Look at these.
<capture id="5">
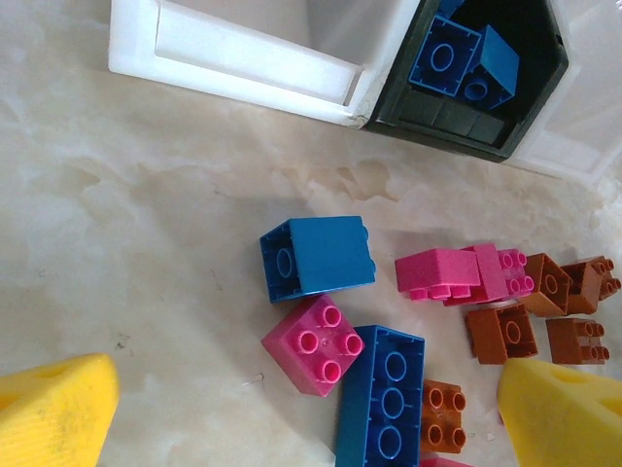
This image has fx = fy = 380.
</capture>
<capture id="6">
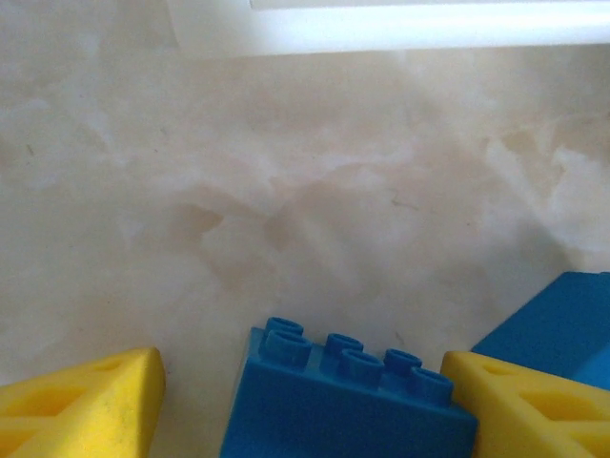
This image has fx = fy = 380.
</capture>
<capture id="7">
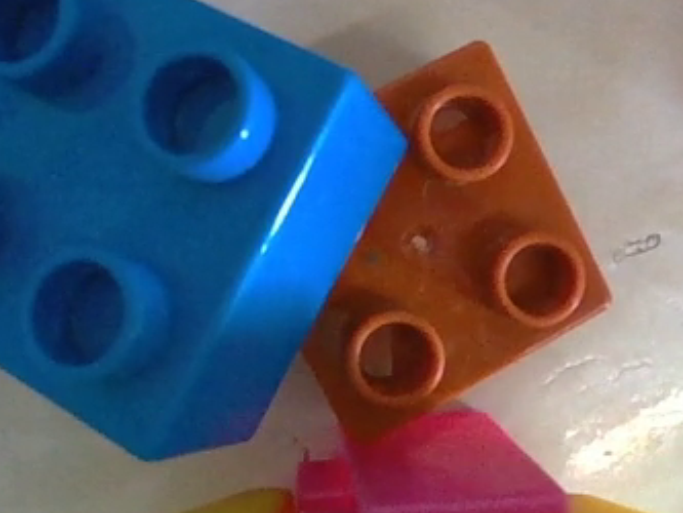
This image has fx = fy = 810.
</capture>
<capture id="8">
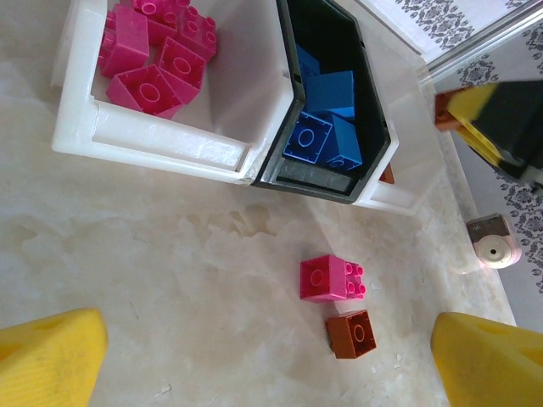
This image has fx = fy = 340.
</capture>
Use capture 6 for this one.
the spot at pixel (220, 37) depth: 3.0 inches
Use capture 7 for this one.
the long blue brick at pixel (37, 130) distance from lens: 2.4 inches
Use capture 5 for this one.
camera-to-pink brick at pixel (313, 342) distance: 6.2 inches
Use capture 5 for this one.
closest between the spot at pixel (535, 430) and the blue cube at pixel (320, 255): the spot at pixel (535, 430)
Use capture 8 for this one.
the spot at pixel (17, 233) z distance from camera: 6.3 inches
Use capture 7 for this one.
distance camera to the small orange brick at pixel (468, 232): 3.2 inches
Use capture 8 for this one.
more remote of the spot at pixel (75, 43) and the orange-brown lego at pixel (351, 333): the orange-brown lego at pixel (351, 333)
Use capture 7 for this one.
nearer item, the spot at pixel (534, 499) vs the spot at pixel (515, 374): the spot at pixel (534, 499)
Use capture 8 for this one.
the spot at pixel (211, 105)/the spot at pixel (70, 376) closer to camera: the spot at pixel (70, 376)
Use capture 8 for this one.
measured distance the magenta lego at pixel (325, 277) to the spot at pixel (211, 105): 6.4 inches
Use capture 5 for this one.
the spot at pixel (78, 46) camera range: 6.5 inches
